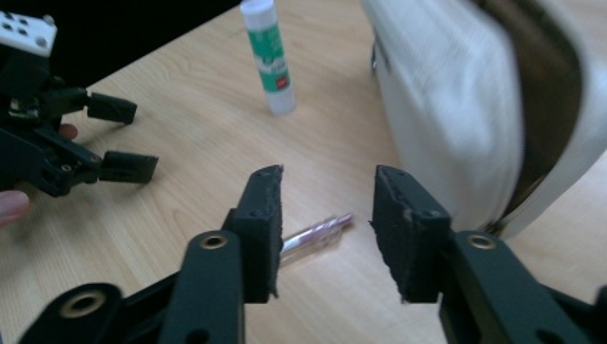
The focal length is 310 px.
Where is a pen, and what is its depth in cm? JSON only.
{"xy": [315, 232], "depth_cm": 19.8}
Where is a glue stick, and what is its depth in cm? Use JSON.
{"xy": [268, 53], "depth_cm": 24.3}
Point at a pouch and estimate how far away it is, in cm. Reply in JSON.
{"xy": [458, 122], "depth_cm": 12.0}
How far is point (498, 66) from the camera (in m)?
0.12
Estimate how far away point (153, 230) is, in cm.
22.9
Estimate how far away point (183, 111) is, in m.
0.32
